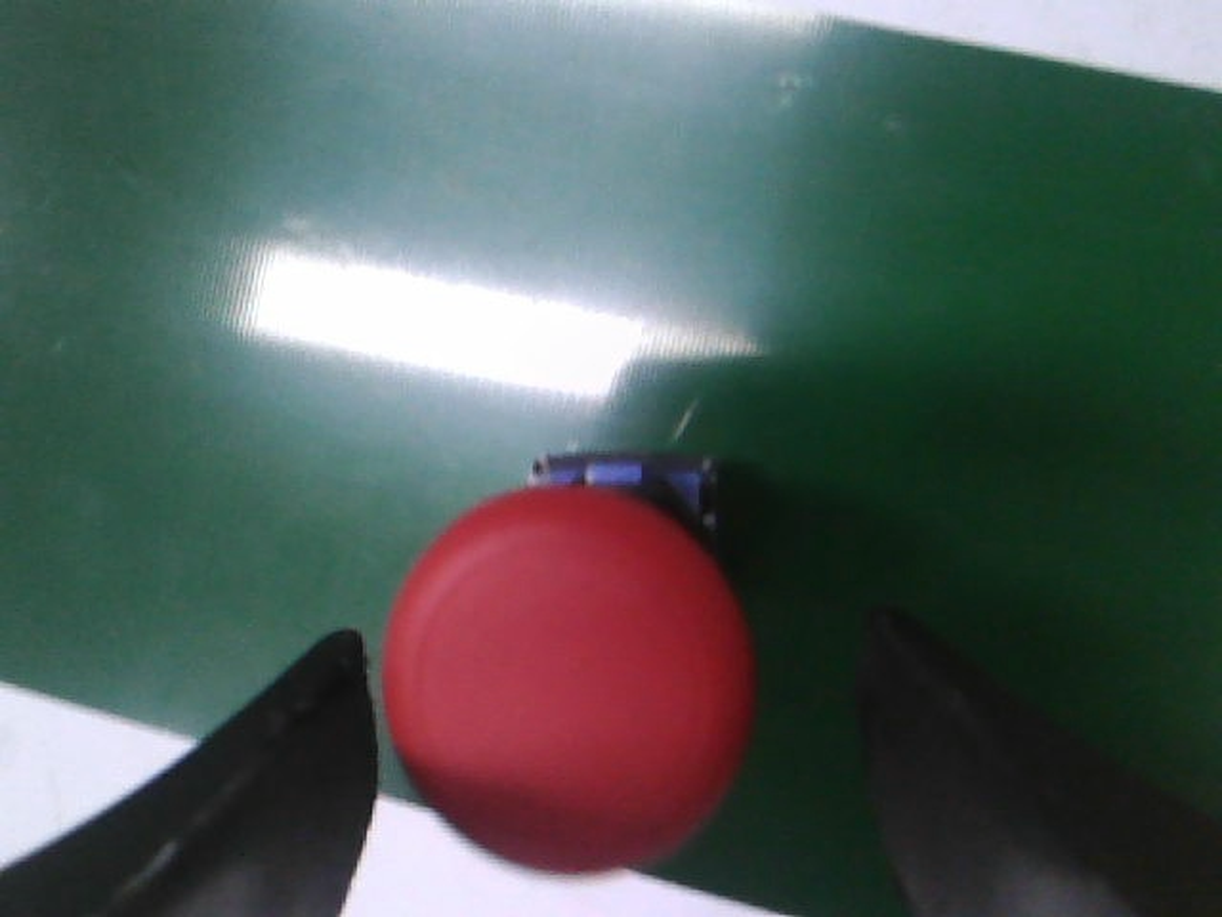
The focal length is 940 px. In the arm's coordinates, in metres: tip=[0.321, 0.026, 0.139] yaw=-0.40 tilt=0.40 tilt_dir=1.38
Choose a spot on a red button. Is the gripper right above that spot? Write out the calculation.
Red button: pixel (569, 669)
Going straight down, the gripper lands at: (629, 694)
Error right in the image ≈ -0.004 m
Error up in the image ≈ 0.008 m
Image right, in the arm's axes = (cos(yaw), sin(yaw)) = (cos(-0.40), sin(-0.40)) = (0.921, -0.389)
Image up, in the arm's axes = (-sin(yaw), cos(yaw)) = (0.389, 0.921)
Move = error right × image right + error up × image up = -0.004 × (0.921, -0.389) + 0.008 × (0.389, 0.921) = (-0.001, 0.009) m
Target = tip + move = (0.321, 0.026) + (-0.001, 0.009) = (0.320, 0.035) m
Length of the move = √((-0.001)² + 0.009²) = 0.009 m
Lined up (within 0.02 m)? 0.009 < 0.02, so yes
